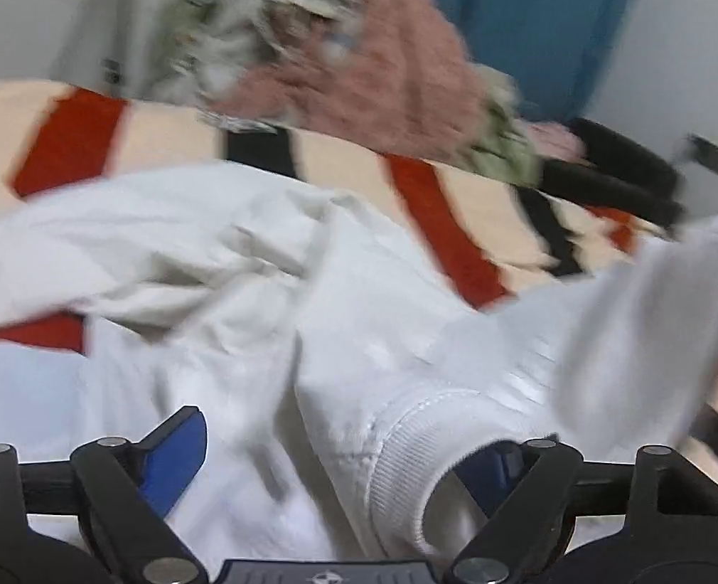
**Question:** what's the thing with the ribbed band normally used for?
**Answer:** It's a garment, worn on the body as clothing.

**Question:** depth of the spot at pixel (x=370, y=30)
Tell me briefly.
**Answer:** 1096 millimetres, roughly.

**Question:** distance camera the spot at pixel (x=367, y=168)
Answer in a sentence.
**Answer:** That's 632 millimetres.

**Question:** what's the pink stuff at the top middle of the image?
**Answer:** a heap of pink fabric

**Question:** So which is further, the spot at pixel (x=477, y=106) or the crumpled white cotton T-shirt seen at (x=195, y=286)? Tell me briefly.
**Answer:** Probably the spot at pixel (x=477, y=106).

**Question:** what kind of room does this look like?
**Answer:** a bedroom

